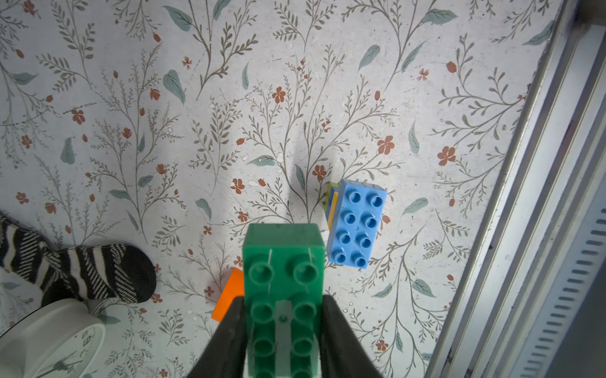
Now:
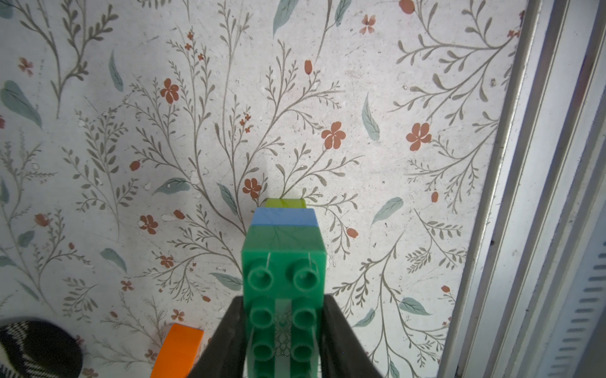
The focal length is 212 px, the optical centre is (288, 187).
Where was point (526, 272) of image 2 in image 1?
[514, 275]
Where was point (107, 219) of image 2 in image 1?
[209, 176]
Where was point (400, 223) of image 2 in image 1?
[423, 218]
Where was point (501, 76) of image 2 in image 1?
[510, 124]
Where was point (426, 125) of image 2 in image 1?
[453, 148]
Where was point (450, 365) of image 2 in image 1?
[445, 344]
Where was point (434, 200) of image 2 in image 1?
[451, 205]
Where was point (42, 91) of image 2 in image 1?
[192, 80]
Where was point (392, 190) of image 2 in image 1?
[421, 192]
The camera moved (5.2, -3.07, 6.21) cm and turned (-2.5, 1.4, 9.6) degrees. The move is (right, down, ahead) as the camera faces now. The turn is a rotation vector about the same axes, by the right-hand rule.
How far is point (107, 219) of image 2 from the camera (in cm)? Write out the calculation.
Match in image 1: (209, 176)
Lens distortion: small
Without the rotation = (209, 176) rotated by (2.5, -1.4, -9.6) degrees = (201, 181)
Parallax in x = 201 - 107 = 94 px
Pixels from centre = 201 - 288 = -87 px
Depth = (focal length · move right - pixels from centre · move ahead) / parallax = (212 · 5.2 - (-87) · 6.21) / 94 = (1102.4 - (-540.27)) / 94 = 1642.67 / 94 = 17.5 cm
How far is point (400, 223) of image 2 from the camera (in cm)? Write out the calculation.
Match in image 1: (423, 218)
Lens distortion: small
Without the rotation = (423, 218) rotated by (2.5, -1.4, -9.6) degrees = (418, 186)
Parallax in y = 186 - 223 = -37 px
Pixels from centre = 186 - 187 = -1 px
Depth = (focal length · move down - pixels from centre · move ahead) / parallax = (212 · (-3.07) - (-1) · 6.21) / (-37) = (-650.84 - (-6.21)) / (-37) = -644.63 / (-37) = 17.4 cm
